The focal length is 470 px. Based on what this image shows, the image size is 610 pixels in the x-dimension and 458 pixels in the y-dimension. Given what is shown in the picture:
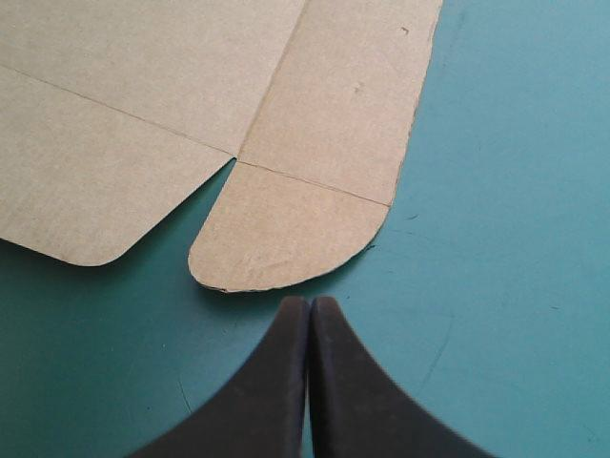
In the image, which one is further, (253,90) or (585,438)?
(253,90)

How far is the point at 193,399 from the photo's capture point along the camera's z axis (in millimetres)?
222

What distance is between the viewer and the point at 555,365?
0.238 metres

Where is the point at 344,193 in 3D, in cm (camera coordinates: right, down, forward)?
(2.4, -0.8, 27.7)

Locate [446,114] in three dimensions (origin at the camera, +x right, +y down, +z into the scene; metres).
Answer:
(0.094, -0.061, 0.311)

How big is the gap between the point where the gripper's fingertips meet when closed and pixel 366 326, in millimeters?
127

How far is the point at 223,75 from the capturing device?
316mm

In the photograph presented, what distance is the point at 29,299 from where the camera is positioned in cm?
24.0

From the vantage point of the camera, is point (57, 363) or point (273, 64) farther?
point (273, 64)

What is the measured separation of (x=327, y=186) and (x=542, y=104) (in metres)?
0.163

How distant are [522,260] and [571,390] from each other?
68 millimetres

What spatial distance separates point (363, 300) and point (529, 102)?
0.605 feet

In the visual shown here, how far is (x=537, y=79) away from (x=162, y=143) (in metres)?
0.257

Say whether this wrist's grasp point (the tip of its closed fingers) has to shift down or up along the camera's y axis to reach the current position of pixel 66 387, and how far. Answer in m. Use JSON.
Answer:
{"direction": "down", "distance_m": 0.052}

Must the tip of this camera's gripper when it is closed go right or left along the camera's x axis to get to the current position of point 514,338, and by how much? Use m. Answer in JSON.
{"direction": "right", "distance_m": 0.106}

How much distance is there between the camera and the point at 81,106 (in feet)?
0.985

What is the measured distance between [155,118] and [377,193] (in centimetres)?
14.5

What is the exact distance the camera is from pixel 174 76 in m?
0.313

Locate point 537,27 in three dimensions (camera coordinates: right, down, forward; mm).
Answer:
(175, -135, 357)

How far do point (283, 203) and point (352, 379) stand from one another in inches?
7.62

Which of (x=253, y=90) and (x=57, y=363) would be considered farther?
(x=253, y=90)

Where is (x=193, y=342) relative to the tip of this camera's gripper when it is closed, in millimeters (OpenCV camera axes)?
(-56, 35, 112)

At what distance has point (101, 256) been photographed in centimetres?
24.7

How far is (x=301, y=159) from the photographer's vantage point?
28.7 cm

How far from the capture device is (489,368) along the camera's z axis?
236 millimetres
